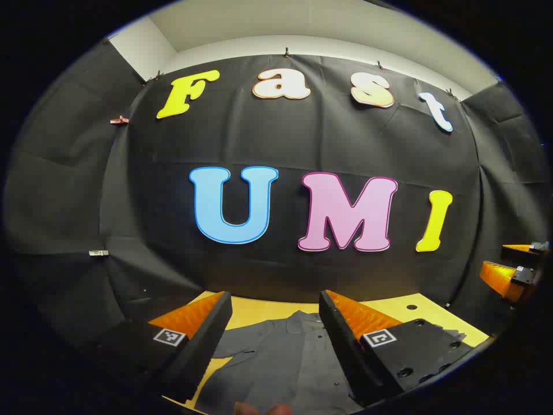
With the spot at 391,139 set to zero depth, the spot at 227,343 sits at -164 millimetres.
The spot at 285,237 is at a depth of 648 millimetres.
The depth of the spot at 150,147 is 651 millimetres.
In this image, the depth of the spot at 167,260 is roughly 716 millimetres.
